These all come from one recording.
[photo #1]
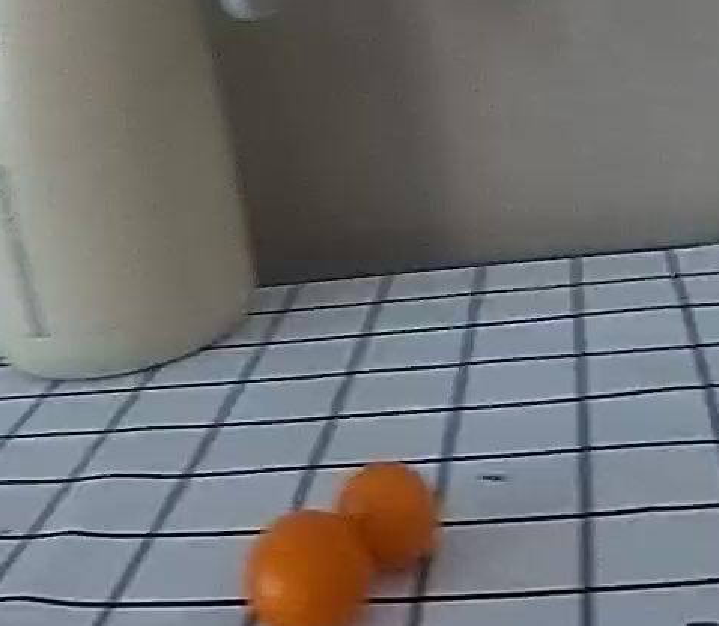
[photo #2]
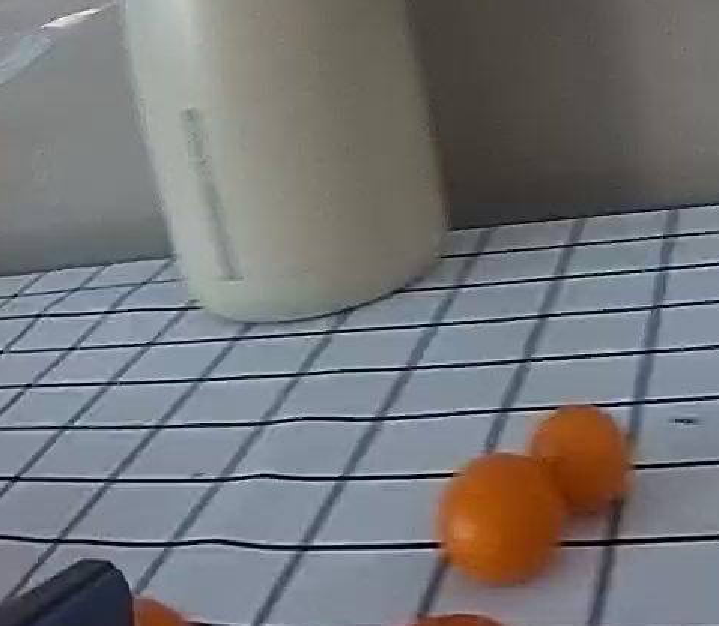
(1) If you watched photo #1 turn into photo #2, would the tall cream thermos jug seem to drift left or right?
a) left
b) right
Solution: b
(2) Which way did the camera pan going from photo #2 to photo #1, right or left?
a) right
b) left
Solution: a
